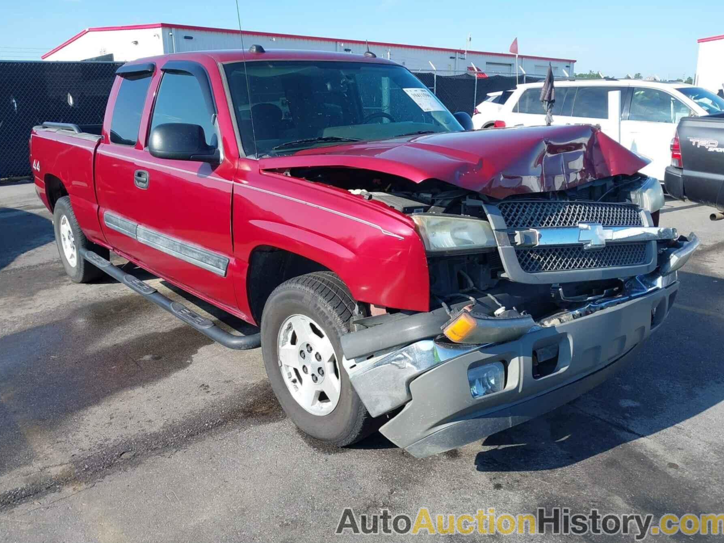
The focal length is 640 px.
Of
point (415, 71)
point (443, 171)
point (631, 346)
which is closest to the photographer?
point (443, 171)

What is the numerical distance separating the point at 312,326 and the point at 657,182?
2.24m

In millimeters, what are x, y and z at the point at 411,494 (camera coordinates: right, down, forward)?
(223, 1008, 2874)

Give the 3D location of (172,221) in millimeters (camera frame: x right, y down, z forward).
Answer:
(-1220, -325, 4098)

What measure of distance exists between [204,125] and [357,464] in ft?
7.21

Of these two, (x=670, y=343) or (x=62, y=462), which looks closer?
(x=62, y=462)

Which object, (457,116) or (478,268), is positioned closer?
(478,268)

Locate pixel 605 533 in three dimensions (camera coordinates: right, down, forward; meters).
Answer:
(1.00, 1.08, 2.62)

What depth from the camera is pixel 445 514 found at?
2745 mm

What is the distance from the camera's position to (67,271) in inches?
255

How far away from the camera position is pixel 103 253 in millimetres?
6026

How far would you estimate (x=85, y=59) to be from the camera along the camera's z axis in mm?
28059

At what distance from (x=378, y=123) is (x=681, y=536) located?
2.78 metres

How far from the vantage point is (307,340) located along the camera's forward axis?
124 inches

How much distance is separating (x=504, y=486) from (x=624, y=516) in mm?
513

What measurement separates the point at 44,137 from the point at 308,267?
400cm

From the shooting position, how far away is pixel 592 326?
280cm

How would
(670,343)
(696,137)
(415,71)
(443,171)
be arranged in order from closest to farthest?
(443,171) < (670,343) < (696,137) < (415,71)

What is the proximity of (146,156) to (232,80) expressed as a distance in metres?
0.96

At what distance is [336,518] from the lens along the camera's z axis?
2726 millimetres

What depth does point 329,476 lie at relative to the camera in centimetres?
302

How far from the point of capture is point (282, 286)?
321 centimetres
